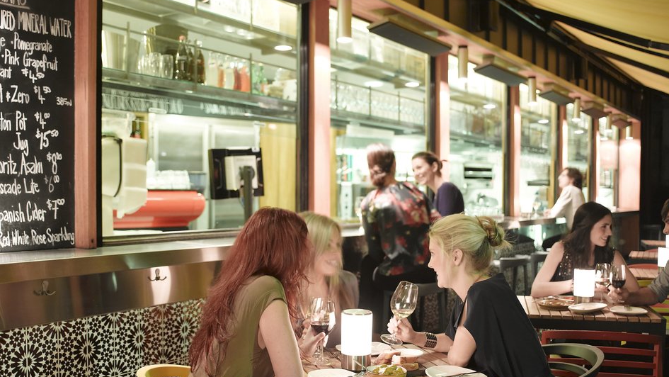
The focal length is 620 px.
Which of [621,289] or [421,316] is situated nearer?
[621,289]

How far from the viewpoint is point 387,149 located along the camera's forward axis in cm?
435

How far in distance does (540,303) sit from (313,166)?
193 centimetres

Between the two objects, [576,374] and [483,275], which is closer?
[483,275]

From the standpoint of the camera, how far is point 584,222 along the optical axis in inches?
153

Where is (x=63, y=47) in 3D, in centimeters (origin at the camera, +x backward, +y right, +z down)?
(-304, -132, -69)

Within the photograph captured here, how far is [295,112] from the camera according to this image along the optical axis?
15.2 ft

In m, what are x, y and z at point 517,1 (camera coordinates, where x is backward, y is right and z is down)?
(-6.68, 1.98, -2.01)

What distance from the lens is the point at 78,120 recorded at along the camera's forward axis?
307 centimetres

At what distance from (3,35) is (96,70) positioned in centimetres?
43

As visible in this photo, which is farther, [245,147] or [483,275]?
[245,147]

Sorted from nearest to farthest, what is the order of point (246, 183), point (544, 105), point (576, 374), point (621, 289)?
point (576, 374)
point (621, 289)
point (246, 183)
point (544, 105)

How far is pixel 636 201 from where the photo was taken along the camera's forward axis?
13.0 m

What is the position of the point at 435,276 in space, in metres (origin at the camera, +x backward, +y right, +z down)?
(-4.36, 0.71, 0.62)

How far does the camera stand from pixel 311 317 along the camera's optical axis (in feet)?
7.46

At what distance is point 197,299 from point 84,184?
0.82 metres

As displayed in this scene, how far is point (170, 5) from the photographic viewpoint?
4025 mm

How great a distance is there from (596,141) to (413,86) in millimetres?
6910

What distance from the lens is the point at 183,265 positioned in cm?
318

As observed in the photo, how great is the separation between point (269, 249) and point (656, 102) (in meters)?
13.2

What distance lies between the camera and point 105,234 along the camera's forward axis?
326cm

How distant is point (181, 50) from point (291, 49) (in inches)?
36.5

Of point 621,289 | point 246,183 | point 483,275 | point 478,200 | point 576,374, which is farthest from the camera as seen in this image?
point 478,200
